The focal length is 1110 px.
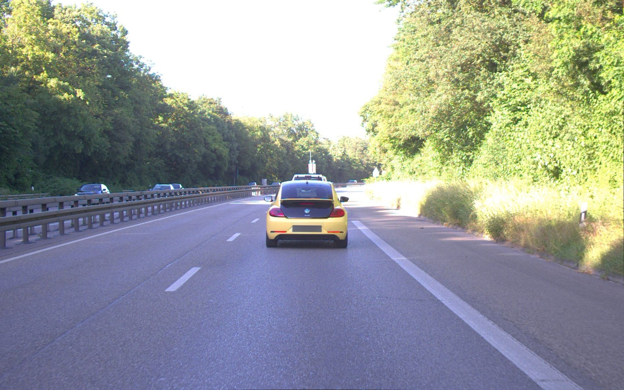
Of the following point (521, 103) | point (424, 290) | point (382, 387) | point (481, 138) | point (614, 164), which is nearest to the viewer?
point (382, 387)

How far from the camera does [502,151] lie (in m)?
48.8

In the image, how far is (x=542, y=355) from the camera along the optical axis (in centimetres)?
979

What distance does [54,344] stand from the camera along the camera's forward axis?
1020 cm

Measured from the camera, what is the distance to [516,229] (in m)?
26.4

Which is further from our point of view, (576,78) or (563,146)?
(563,146)

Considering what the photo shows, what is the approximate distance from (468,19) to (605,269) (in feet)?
129

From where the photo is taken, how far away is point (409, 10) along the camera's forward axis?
5926cm

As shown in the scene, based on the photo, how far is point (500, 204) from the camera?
28519 millimetres

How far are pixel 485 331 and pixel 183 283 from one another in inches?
234

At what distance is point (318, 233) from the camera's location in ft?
74.4

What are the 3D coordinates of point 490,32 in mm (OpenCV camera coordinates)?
(8317, -7253, 51383)

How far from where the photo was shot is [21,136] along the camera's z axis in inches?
3125

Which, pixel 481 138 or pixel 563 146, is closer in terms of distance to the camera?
pixel 563 146

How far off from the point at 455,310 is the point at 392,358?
3.39 meters

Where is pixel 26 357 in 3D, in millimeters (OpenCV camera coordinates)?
(-2386, 1395, 9380)

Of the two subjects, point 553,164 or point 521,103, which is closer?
point 553,164

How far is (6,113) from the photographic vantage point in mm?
74001

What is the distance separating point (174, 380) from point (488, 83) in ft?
148

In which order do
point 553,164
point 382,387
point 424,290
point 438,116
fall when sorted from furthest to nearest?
point 438,116, point 553,164, point 424,290, point 382,387

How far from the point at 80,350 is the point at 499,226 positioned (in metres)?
19.2

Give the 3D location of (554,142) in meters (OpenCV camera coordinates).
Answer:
(8.02, -1.57, 36.56)

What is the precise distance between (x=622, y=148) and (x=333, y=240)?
31.6 ft
